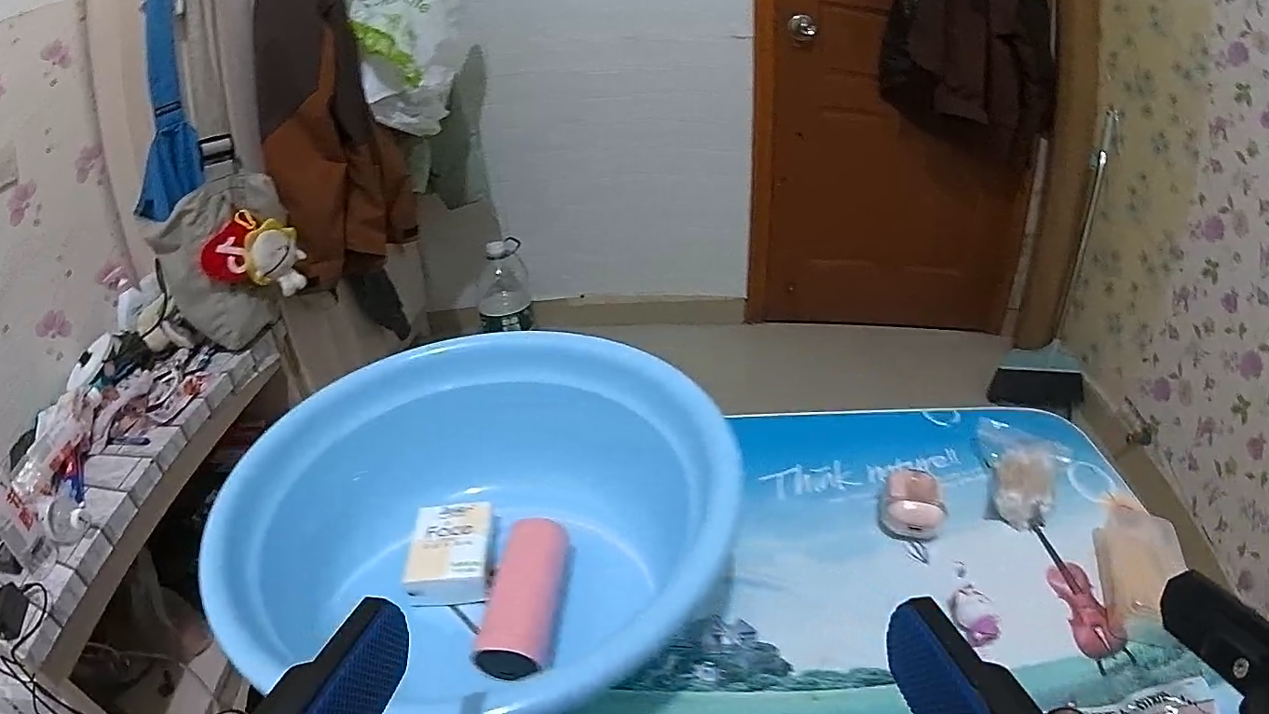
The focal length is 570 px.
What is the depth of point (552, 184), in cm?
150.7
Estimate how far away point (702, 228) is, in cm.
158.7
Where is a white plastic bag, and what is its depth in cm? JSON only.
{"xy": [406, 12], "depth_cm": 80.9}
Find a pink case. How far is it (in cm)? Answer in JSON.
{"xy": [515, 639], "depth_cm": 24.8}
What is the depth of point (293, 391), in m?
1.024
